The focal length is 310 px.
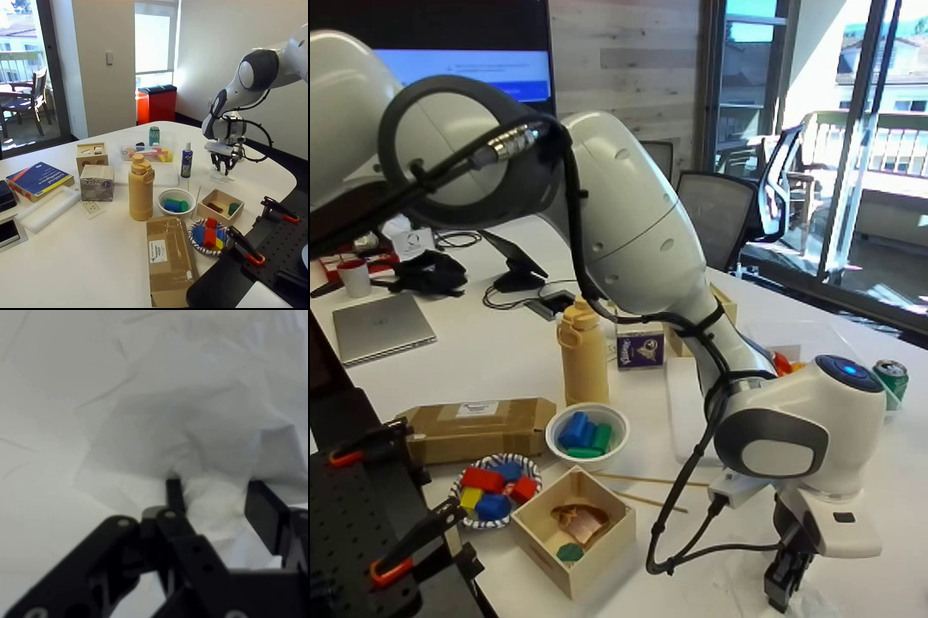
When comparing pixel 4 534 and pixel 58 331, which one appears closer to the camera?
pixel 58 331

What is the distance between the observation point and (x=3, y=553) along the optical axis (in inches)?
8.03

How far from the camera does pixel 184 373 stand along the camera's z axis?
15.4 centimetres

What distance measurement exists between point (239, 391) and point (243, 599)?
0.351ft

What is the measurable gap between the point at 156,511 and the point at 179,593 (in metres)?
0.05

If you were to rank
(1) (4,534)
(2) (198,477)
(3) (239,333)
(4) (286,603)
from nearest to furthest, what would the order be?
1. (4) (286,603)
2. (3) (239,333)
3. (2) (198,477)
4. (1) (4,534)

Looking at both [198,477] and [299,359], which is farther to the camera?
[198,477]

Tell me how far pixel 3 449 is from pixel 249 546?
150 millimetres

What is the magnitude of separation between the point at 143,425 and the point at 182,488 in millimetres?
40

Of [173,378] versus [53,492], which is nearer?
[173,378]

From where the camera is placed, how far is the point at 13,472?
183 mm

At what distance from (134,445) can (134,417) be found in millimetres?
15

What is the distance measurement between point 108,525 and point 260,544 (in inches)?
3.98

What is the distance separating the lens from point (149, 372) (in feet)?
0.51

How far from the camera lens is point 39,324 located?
0.15 m

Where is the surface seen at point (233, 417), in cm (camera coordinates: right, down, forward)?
(4.0, -2.3, 15.7)

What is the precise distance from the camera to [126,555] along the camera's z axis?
0.376ft

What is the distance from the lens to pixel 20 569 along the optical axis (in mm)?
207

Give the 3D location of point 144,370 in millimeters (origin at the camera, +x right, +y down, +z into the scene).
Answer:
(-5, -47, 156)

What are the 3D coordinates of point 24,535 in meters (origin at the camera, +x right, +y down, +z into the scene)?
(-0.082, 0.045, 0.198)

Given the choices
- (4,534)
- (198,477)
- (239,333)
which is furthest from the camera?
(4,534)

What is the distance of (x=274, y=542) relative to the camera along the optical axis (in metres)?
0.13

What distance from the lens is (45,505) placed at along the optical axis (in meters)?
0.19
